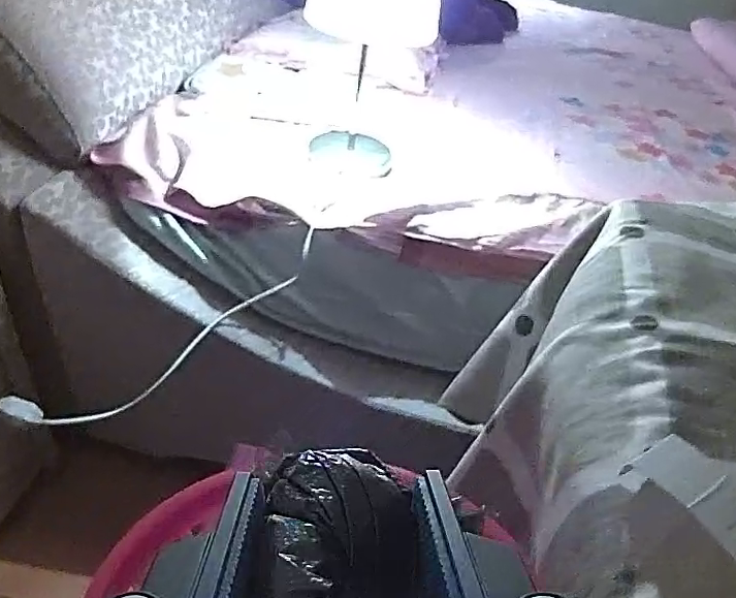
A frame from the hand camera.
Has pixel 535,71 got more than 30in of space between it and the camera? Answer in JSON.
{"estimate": true}
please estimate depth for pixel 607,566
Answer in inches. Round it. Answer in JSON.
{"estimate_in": 9}
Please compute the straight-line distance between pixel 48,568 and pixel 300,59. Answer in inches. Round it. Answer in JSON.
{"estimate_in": 37}
